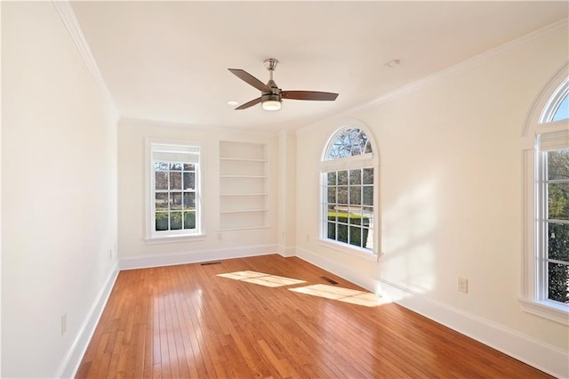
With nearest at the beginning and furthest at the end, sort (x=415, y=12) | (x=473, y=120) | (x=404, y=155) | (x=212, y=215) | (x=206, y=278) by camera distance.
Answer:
(x=415, y=12), (x=473, y=120), (x=404, y=155), (x=206, y=278), (x=212, y=215)

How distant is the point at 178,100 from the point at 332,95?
214 cm

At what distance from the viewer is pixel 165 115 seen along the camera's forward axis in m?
4.41

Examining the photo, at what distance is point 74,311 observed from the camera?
213cm

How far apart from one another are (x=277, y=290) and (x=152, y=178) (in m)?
2.96

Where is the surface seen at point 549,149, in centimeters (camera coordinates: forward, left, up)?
(212, -199, 30)

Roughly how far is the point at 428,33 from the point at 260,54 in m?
1.32

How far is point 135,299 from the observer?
3.44 meters

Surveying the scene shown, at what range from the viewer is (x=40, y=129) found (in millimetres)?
1516

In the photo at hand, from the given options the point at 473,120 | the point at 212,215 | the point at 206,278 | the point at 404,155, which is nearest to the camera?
the point at 473,120

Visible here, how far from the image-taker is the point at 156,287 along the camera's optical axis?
3836mm

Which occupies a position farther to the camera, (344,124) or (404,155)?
(344,124)

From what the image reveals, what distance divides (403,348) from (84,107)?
3419mm

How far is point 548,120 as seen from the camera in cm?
215

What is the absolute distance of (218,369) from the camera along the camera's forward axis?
83.3 inches

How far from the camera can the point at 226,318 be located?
292cm

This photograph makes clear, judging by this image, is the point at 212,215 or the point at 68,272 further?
the point at 212,215

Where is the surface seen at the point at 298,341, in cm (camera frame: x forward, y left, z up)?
(250, -12, -134)

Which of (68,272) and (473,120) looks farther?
(473,120)

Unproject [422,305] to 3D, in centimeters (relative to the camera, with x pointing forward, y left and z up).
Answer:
(303, -148, -124)

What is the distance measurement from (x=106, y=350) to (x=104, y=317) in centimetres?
70

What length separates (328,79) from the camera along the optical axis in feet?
9.78

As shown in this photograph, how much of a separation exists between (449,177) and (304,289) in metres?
2.21
